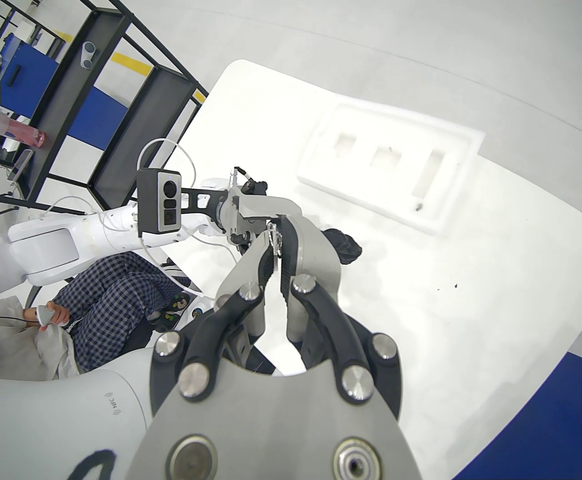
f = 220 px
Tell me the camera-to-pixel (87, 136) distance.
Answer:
I'd estimate 1450mm.
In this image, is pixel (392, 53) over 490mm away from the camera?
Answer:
yes
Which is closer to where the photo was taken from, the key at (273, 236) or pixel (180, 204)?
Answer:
The key at (273, 236), I think.
